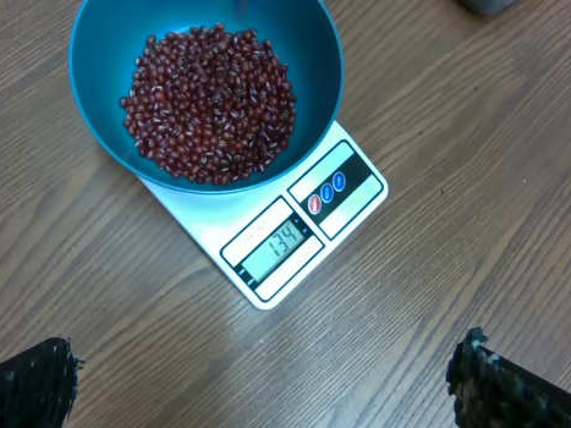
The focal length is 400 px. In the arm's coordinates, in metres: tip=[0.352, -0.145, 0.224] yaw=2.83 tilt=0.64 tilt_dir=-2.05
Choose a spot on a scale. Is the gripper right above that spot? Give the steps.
Scale: pixel (197, 226)
Where the gripper would land: (233, 311)
Error right in the image ~ -0.030 m
Error up in the image ~ 0.065 m
Image right, in the arm's axes = (cos(yaw), sin(yaw)) = (cos(2.83), sin(2.83)) = (-0.952, 0.307)
Image up, in the arm's axes = (-sin(yaw), cos(yaw)) = (-0.307, -0.952)
Move = error right * image right + error up * image up = -0.030 * (-0.952, 0.307) + 0.065 * (-0.307, -0.952) = (0.009, -0.071) m
Goal = tip + move = (0.352, -0.145) + (0.009, -0.071) = (0.361, -0.216) m
Length of the move = sqrt(0.009**2 + (-0.071)**2) = 0.072 m
Lined up (within 0.02 m)? 0.072 >= 0.02, so no
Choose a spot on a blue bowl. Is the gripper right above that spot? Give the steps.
Blue bowl: pixel (103, 61)
Where the gripper would land: (233, 311)
Error right in the image ~ -0.093 m
Error up in the image ~ 0.166 m
Image right, in the arm's axes = (cos(yaw), sin(yaw)) = (cos(2.83), sin(2.83)) = (-0.952, 0.307)
Image up, in the arm's axes = (-sin(yaw), cos(yaw)) = (-0.307, -0.952)
Move = error right * image right + error up * image up = -0.093 * (-0.952, 0.307) + 0.166 * (-0.307, -0.952) = (0.038, -0.187) m
Goal = tip + move = (0.352, -0.145) + (0.038, -0.187) = (0.390, -0.332) m
Length of the move = sqrt(0.038**2 + (-0.187)**2) = 0.191 m
Lined up (within 0.02 m)? 0.191 >= 0.02, so no
